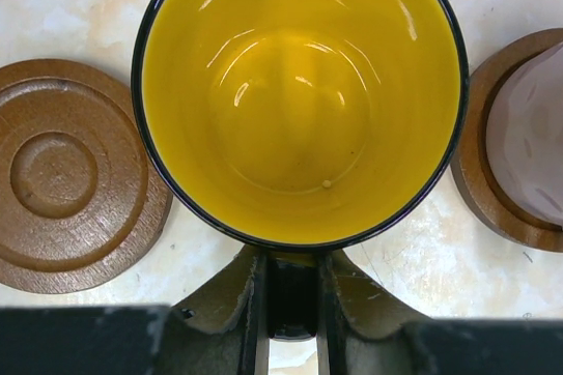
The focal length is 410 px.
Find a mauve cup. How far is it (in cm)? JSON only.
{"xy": [562, 134], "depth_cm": 13.7}
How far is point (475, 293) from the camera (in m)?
0.206
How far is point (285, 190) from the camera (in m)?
0.147
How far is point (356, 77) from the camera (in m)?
0.141
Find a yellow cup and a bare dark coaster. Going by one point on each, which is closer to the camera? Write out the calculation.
Yellow cup: at (298, 82), depth ≈ 14.4 cm
Bare dark coaster: at (54, 175), depth ≈ 19.1 cm
Depths: 14.4 < 19.1
Closer to the camera: yellow cup
